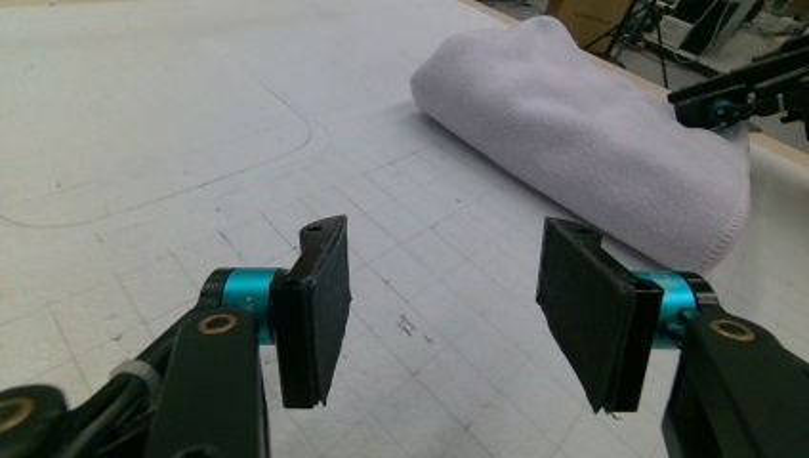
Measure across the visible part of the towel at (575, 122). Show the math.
True span ~ 18.5 cm
Endpoints: (440, 46), (745, 219)
Span in the image = sqrt((745 - 440)**2 + (219 - 46)**2) = 351 px
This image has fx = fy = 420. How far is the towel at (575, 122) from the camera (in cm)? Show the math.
Depth = focal length * true span / span in the image = 420 * 18.5 / 351 = 22.1 cm
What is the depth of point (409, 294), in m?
0.168
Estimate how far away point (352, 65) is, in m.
0.311
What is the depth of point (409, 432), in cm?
12.9
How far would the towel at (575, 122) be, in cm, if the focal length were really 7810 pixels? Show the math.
Depth = focal length * true span / span in the image = 7810 * 18.5 / 351 = 411.6 cm
